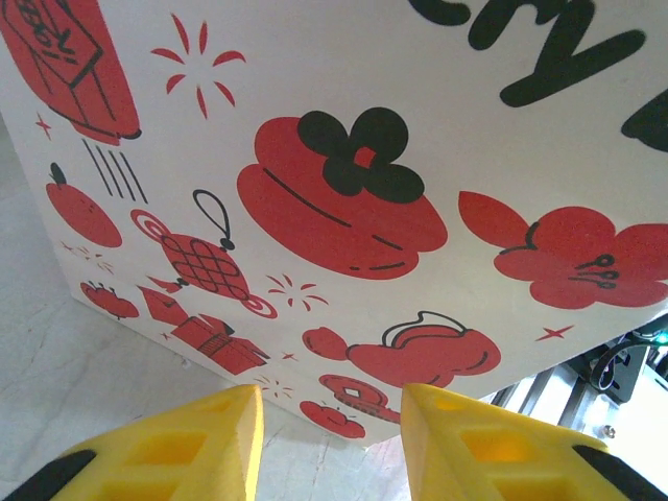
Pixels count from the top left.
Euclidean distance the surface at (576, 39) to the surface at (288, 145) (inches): 2.3
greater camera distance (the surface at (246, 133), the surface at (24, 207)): surface at (24, 207)
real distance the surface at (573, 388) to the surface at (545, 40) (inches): 13.9
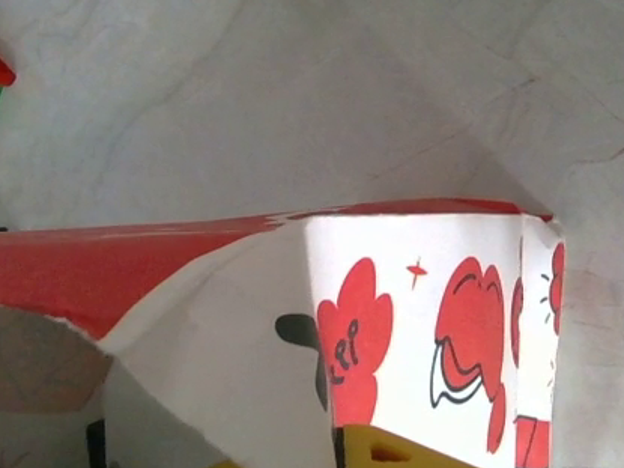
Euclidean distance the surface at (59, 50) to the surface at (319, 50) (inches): 10.9
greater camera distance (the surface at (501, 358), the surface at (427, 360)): surface at (501, 358)
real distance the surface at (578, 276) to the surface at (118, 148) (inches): 13.8
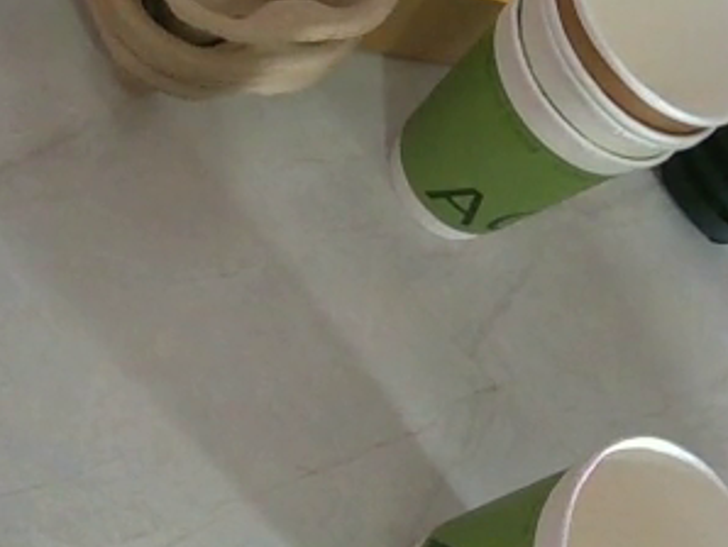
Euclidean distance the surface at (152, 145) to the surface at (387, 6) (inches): 4.1
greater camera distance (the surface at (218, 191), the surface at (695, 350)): surface at (695, 350)
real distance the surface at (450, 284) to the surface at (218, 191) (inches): 4.4
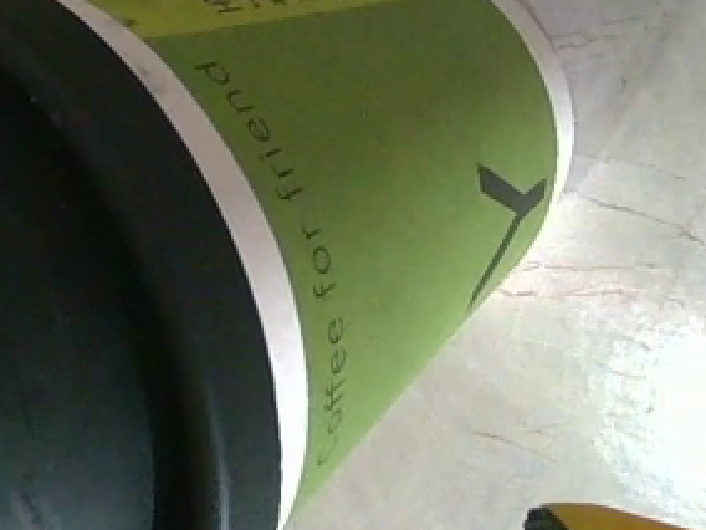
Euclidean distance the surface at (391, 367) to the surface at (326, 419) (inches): 0.6
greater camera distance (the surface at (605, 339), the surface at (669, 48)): surface at (605, 339)
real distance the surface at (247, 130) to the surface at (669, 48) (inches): 3.7
